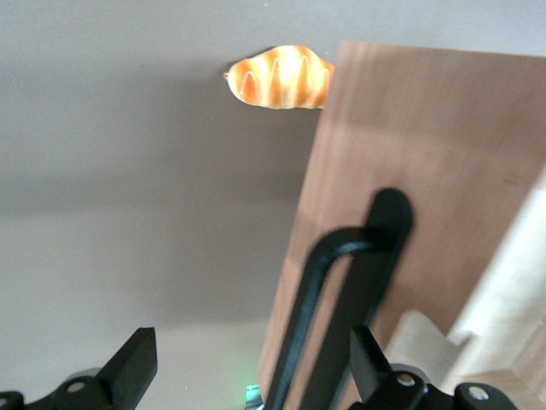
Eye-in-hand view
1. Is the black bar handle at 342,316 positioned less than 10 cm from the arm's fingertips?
Yes.
